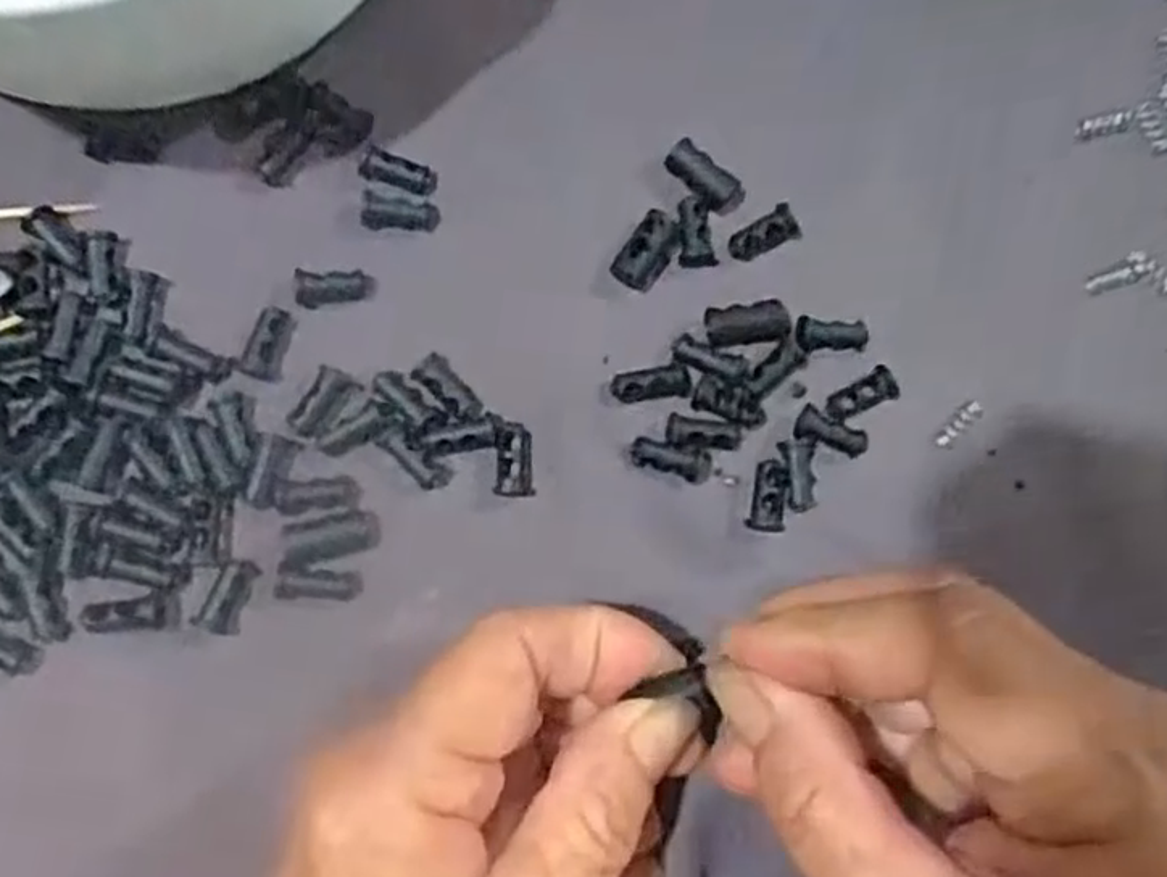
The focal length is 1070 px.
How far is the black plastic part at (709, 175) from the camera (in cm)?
25.8
